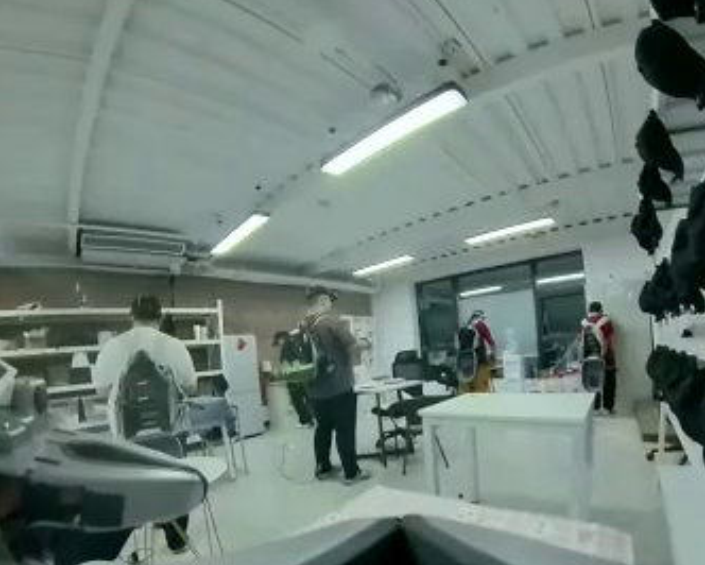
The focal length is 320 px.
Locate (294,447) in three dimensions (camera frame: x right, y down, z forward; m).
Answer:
(-0.776, 1.982, 3.601)

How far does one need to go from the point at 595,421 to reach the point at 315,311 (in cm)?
338.1

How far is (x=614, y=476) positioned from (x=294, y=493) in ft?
8.26

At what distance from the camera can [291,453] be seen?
3.36 metres

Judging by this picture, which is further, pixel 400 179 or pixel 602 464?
pixel 400 179

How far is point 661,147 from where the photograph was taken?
73.6cm

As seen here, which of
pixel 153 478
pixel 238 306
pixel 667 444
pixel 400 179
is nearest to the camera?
pixel 153 478

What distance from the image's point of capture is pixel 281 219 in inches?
161.03

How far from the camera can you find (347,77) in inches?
80.42

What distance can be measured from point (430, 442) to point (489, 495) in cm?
89.5

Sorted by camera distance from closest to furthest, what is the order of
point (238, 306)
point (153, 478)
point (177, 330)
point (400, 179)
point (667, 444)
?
point (153, 478), point (667, 444), point (400, 179), point (177, 330), point (238, 306)

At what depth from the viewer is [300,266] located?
5.77 m

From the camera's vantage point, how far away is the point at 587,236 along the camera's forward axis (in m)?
4.23

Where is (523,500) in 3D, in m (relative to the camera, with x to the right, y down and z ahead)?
(1.108, 1.397, 1.581)

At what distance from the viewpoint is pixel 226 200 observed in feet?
11.32

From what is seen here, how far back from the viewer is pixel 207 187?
3.15m

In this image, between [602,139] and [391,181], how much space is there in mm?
2092

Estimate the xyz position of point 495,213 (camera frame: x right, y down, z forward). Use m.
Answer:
(1.762, -0.929, 3.848)

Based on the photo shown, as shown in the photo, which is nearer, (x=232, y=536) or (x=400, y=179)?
(x=232, y=536)

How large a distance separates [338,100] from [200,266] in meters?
3.19

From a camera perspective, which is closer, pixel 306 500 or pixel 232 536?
pixel 232 536

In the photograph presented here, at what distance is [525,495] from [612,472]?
2.530ft

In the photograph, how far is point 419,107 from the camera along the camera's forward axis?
185.0cm
